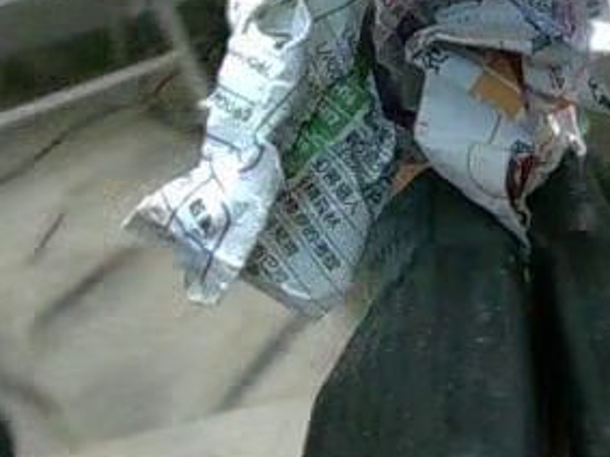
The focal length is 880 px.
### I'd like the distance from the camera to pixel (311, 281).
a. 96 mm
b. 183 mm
a. 96 mm

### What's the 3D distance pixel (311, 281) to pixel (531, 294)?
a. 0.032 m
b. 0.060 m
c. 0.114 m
a. 0.032 m

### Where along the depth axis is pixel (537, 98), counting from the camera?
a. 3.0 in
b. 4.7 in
a. 3.0 in

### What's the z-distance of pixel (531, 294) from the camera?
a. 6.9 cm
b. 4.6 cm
a. 6.9 cm

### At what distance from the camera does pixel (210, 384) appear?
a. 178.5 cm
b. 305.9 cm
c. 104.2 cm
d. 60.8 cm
c. 104.2 cm

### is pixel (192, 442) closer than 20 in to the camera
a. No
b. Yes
a. No

